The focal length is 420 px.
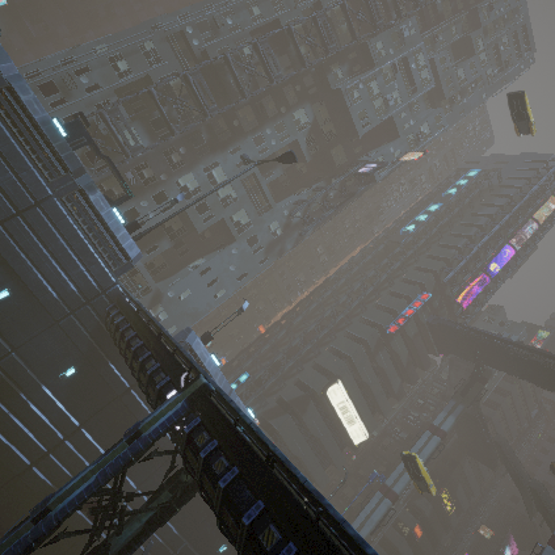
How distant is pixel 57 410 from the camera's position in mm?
25753

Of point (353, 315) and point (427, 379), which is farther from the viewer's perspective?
point (427, 379)

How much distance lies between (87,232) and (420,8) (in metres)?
48.1

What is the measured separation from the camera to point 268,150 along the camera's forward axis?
4435cm

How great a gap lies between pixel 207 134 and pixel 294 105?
1083 centimetres

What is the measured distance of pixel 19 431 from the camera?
25.0 meters

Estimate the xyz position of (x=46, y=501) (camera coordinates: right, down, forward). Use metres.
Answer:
(-6.79, 6.52, 14.06)

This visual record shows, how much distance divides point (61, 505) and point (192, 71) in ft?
111

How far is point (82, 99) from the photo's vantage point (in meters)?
34.4

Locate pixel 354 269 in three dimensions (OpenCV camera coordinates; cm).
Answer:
(1201, -151, 6396)

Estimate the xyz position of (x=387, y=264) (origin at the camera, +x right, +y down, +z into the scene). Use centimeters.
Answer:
(1680, -225, 6267)

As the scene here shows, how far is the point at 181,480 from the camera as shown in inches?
630

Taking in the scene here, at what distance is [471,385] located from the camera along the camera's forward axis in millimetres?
53583

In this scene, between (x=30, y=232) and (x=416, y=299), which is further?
(x=416, y=299)

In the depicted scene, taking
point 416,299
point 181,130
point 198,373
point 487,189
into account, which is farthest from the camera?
point 487,189

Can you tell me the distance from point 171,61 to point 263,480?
3774 cm

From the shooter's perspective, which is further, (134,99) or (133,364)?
(134,99)

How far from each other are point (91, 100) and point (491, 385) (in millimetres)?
70176

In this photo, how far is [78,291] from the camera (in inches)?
985

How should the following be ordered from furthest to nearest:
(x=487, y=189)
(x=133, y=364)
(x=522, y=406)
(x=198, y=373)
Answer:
1. (x=522, y=406)
2. (x=487, y=189)
3. (x=133, y=364)
4. (x=198, y=373)

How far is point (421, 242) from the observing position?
61620 mm

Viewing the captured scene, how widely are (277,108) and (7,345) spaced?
32.8 m

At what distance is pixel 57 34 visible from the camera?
5937 cm
